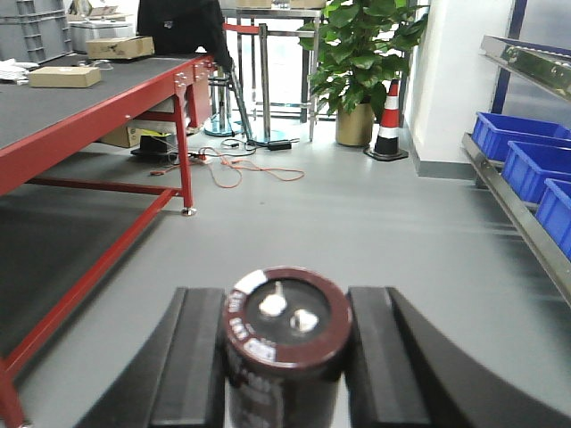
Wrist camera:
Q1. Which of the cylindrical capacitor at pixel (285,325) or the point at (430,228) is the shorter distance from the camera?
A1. the cylindrical capacitor at pixel (285,325)

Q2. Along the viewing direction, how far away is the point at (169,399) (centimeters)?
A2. about 7.8 centimeters

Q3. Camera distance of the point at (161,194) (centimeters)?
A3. about 228.9 centimeters

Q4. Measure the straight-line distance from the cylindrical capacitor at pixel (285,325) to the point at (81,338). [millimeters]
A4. about 1696 millimeters

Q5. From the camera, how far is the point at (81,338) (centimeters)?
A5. about 156.8 centimeters

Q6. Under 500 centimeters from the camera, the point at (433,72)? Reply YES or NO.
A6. YES

